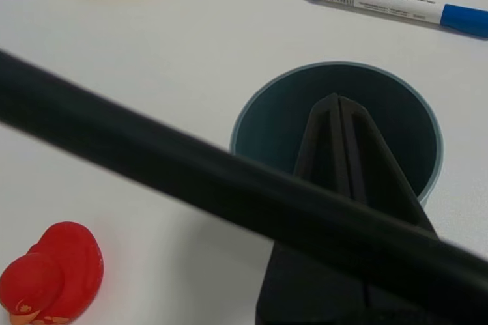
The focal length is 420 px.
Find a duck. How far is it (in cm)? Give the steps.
Location: (49, 275)
Opposite edges: (26, 252), (82, 311)
Size in the image = sqrt((82 - 26)**2 + (311 - 252)**2) = 81 px
True size ~ 4.1 cm
Distance = focal length * true size / size in the image = 420 * 4.1 / 81 = 21.3 cm
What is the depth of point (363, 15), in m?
0.33
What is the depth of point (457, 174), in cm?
24.3
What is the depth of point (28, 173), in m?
0.28
